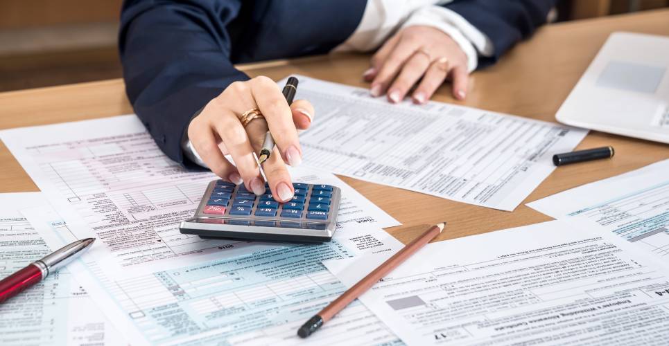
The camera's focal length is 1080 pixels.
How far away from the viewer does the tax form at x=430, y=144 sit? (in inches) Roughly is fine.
42 in.
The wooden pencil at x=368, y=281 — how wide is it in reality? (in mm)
8 mm.
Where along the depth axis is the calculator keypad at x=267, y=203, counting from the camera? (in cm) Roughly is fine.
90 cm.
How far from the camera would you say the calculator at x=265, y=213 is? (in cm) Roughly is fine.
88 cm.
